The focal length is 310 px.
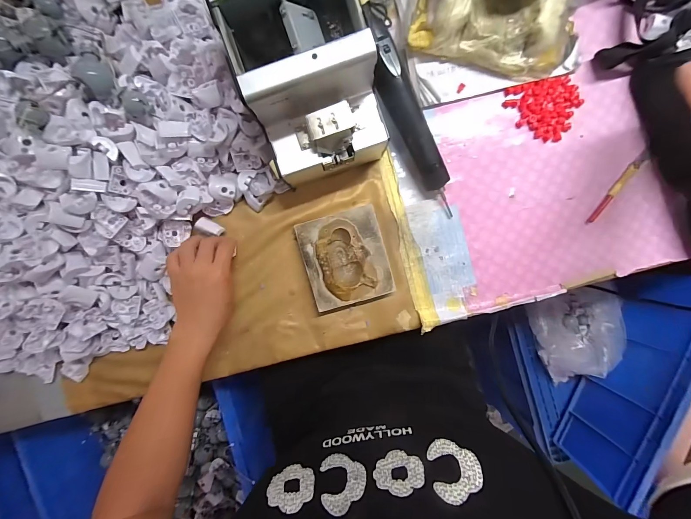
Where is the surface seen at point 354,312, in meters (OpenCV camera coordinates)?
(0.012, 0.073, 0.423)

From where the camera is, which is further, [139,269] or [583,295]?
[583,295]

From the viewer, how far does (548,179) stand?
1.350 ft

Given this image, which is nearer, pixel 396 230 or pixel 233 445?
pixel 396 230

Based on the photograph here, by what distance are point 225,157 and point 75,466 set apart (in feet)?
3.111

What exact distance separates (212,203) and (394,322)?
0.936 ft

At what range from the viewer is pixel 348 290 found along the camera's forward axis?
39.1 centimetres

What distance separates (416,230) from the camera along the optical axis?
41.2cm

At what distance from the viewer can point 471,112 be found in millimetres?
410

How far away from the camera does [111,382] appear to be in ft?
1.563

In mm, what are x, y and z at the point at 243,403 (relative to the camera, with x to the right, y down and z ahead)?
(-224, 315, 679)

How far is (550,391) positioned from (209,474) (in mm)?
860

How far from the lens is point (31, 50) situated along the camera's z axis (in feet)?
1.119

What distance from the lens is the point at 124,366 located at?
0.483 m

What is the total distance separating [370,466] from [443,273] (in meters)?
0.261

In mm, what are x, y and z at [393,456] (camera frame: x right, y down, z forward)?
(34, 142, 224)

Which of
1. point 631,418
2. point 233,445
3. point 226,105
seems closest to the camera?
point 226,105

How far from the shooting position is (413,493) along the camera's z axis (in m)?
0.200

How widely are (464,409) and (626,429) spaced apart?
0.745m

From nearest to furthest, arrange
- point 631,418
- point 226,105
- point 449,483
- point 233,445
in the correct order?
point 449,483, point 226,105, point 233,445, point 631,418

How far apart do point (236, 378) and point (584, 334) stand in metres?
0.836

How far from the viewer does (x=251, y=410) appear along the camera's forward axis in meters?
0.708
